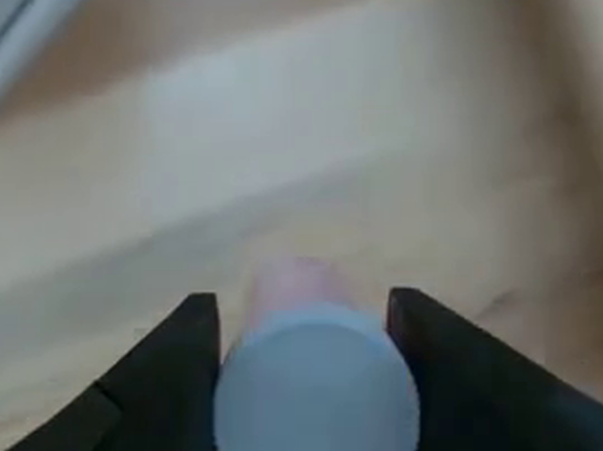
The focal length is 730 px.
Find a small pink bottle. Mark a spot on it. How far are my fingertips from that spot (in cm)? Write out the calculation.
Where the fingertips would meet: pixel (298, 328), depth ≈ 11.0 cm
Small pink bottle: pixel (316, 405), depth ≈ 8.9 cm
Forward = object depth − fingertip depth = 8.9 − 11.0 = -2.1 cm
Right of the fingertips ≈ 0.0 cm
Down from the fingertips ≈ 0.6 cm
Distance = √(forward² + right² + down²) = √((-2.1)² + 0.0² + 0.6²) = 2.2 cm
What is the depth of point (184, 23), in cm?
21.1
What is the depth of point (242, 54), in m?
0.211
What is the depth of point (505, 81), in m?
0.212
